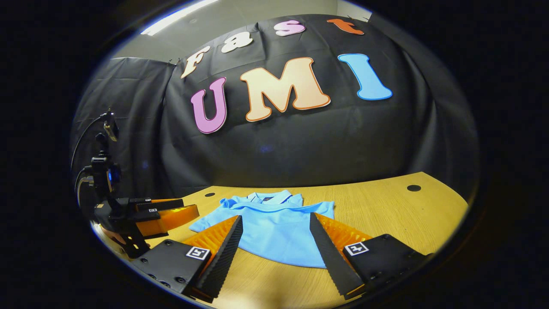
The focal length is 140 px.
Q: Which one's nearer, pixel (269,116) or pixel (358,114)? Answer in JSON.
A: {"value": "pixel (358,114)"}
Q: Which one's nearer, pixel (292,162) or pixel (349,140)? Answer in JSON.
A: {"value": "pixel (349,140)"}
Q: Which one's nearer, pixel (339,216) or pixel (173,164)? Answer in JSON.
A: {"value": "pixel (339,216)"}
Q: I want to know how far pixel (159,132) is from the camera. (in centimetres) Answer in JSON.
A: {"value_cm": 78.2}
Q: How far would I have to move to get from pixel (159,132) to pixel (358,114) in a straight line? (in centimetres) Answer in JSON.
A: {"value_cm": 128.3}
